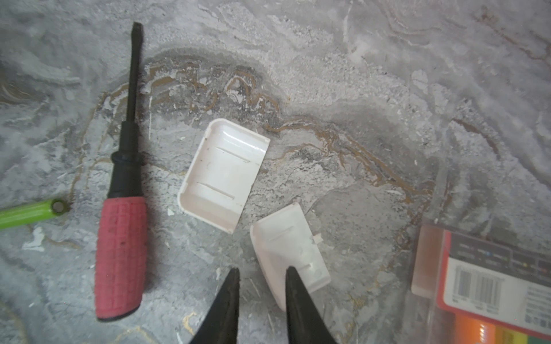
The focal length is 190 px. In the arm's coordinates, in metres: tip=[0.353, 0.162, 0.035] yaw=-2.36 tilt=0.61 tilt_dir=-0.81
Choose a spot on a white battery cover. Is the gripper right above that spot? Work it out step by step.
White battery cover: at (292, 253)
Spot straight below the gripper: (258, 262)
Gap right in the image ≈ 0.020 m
Gap up in the image ≈ 0.005 m
Image right, in the arm's axes = (cos(yaw), sin(yaw)) = (cos(-2.36), sin(-2.36)) = (-0.710, -0.704)
Image up, in the arm's axes = (-sin(yaw), cos(yaw)) = (0.704, -0.710)
Move = gap right * image right + gap up * image up = 0.020 * (-0.710, -0.704) + 0.005 * (0.704, -0.710) = (-0.011, -0.018) m
Target = tip + move = (0.353, 0.162) + (-0.011, -0.018) = (0.342, 0.144) m
Distance to move = sqrt((-0.011)^2 + (-0.018)^2) = 0.021 m
Lined up (within 0.02 m)? 0.021 >= 0.02, so no
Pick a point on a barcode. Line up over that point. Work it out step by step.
Barcode: at (483, 283)
Spot straight below the gripper: (258, 262)
Gap right in the image ≈ 0.122 m
Gap up in the image ≈ -0.007 m
Image right, in the arm's axes = (cos(yaw), sin(yaw)) = (cos(-2.36), sin(-2.36)) = (-0.710, -0.704)
Image up, in the arm's axes = (-sin(yaw), cos(yaw)) = (0.704, -0.710)
Move = gap right * image right + gap up * image up = 0.122 * (-0.710, -0.704) + (-0.007) * (0.704, -0.710) = (-0.092, -0.081) m
Target = tip + move = (0.353, 0.162) + (-0.092, -0.081) = (0.261, 0.081) m
Distance to move = sqrt((-0.092)^2 + (-0.081)^2) = 0.123 m
Already lined up (within 0.02 m)? 0.123 >= 0.02, so no
